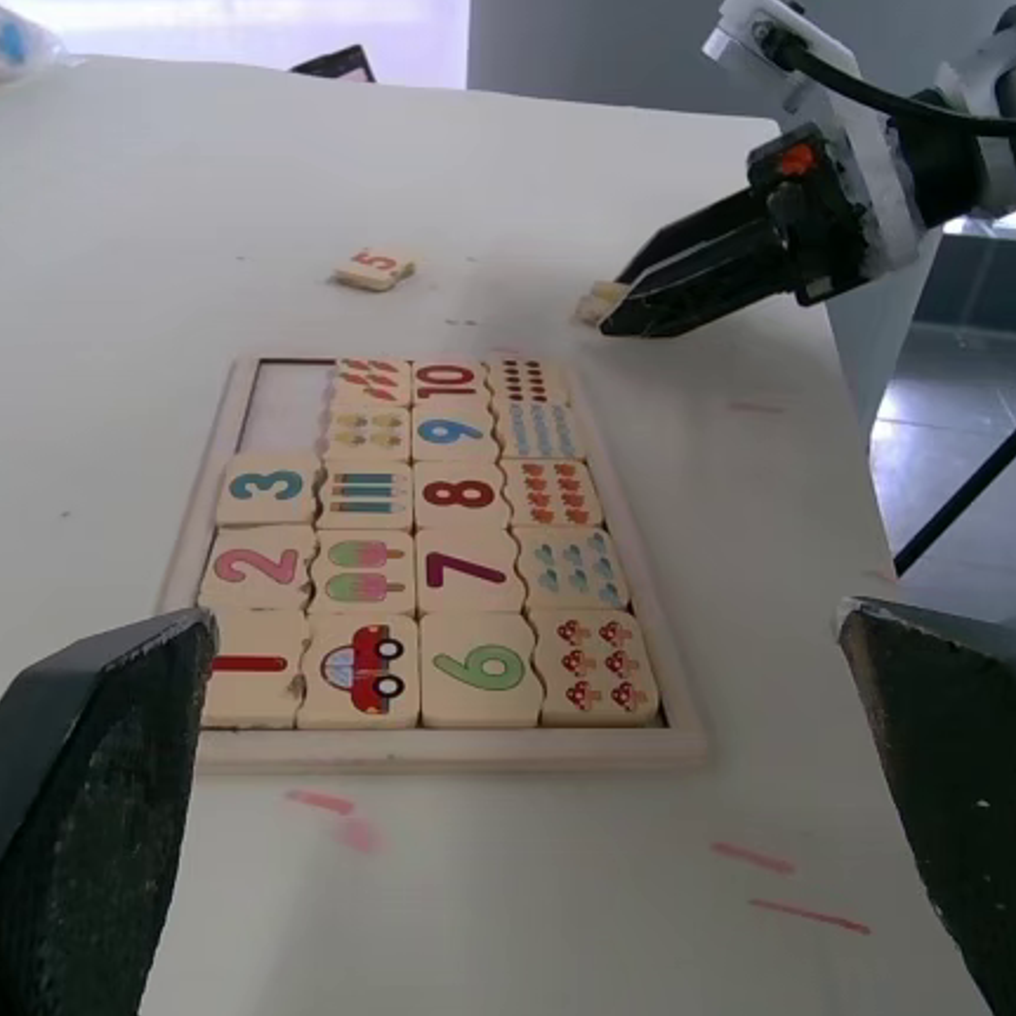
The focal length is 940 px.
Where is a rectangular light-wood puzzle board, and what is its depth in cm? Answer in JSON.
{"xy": [408, 541], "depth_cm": 26.1}
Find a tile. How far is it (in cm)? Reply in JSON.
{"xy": [482, 682], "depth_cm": 22.0}
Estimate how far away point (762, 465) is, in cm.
31.4
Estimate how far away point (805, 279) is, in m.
0.354
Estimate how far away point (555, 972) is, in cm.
16.8
